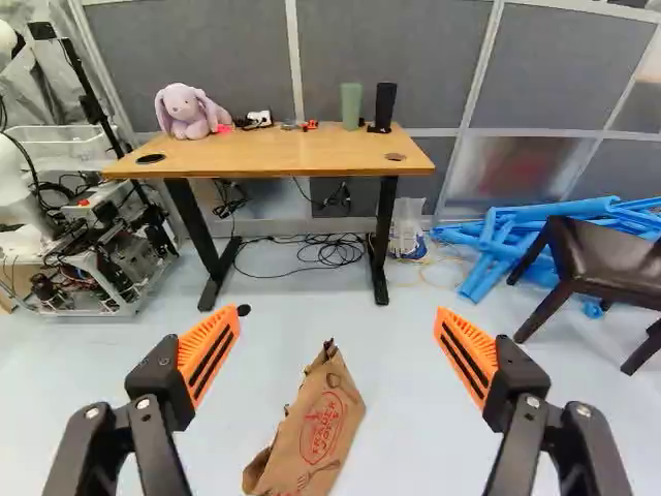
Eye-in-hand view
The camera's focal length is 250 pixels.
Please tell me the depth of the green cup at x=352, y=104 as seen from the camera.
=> 106.8 cm
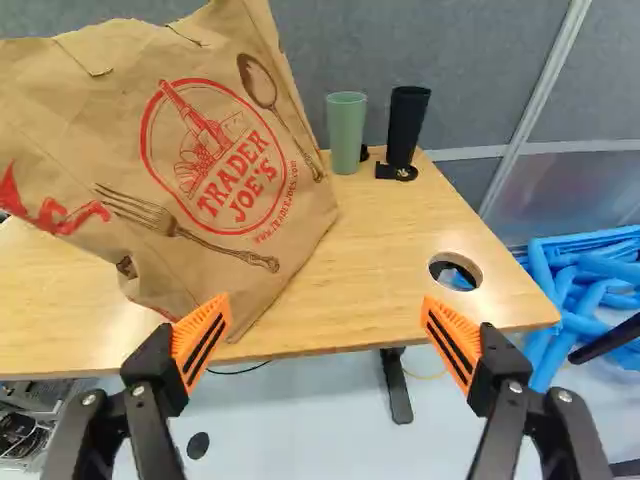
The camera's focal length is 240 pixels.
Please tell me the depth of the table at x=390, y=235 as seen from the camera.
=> 44.7 cm
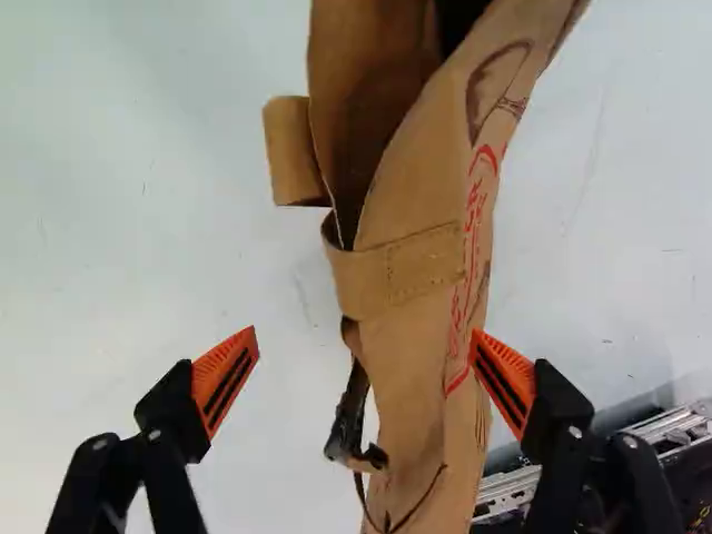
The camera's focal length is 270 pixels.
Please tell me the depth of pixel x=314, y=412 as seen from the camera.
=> 48.2 cm
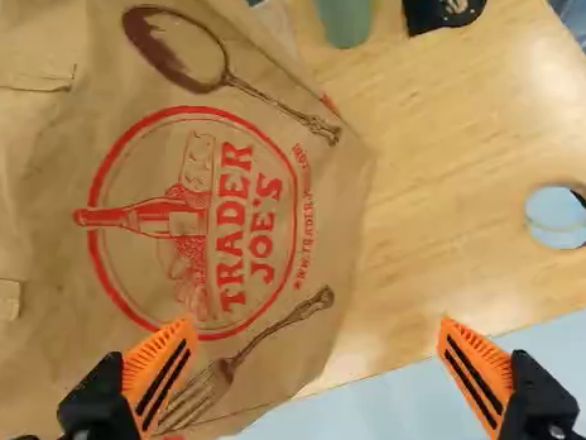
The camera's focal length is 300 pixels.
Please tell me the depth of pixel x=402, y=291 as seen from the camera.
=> 35.1 cm
